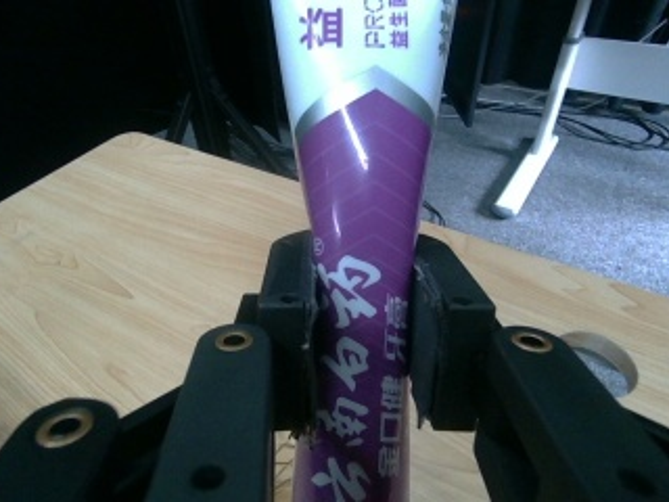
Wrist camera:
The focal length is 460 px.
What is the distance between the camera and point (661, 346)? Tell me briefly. Approximately 0.312 meters.
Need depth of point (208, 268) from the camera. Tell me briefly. Looks like 0.379 meters.
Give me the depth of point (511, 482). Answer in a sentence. The depth is 0.067 meters.
